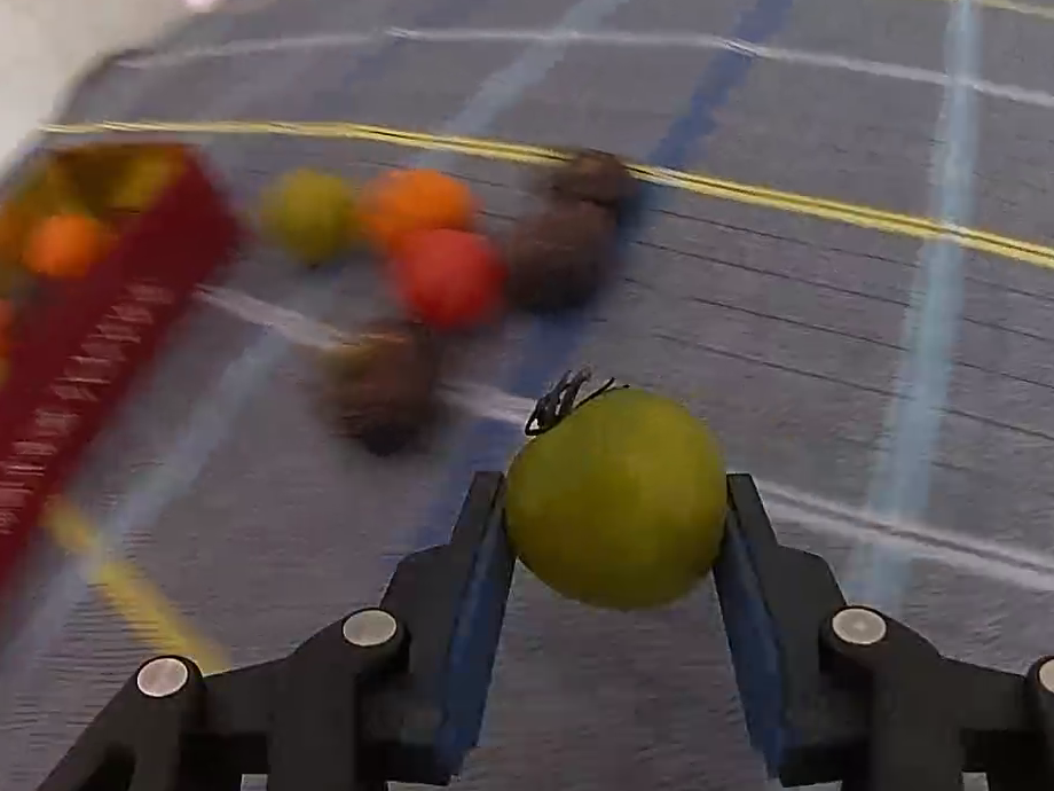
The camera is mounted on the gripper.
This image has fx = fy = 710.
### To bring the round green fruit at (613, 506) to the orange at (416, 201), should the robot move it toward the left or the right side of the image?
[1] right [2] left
2

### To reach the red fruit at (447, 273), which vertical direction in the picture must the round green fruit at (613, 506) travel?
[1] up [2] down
1

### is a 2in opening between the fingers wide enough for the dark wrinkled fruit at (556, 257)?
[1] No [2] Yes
2

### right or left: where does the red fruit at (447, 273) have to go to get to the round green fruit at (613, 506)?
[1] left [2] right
2

